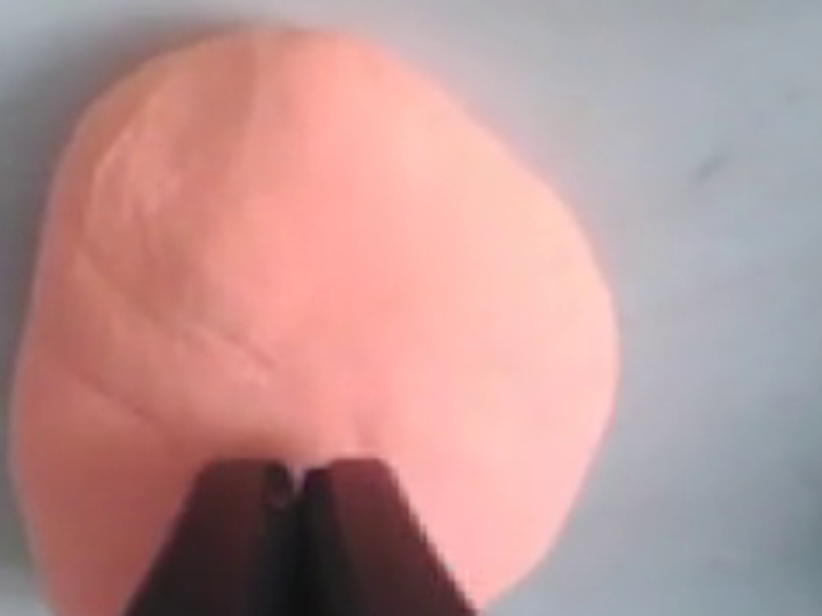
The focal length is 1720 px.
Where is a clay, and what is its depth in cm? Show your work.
Position in the image: (299, 264)
Edge pixels: (22, 348), (607, 290)
Span in the image = √((607 - 22)² + (348 - 290)²) = 588 px
Real span ≈ 4.6 cm
Depth = focal length × real span / span in the image = 1720 × 4.6 / 588 = 13.5 cm
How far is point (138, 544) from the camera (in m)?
0.132
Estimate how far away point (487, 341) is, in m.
0.130
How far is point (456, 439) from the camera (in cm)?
13.0
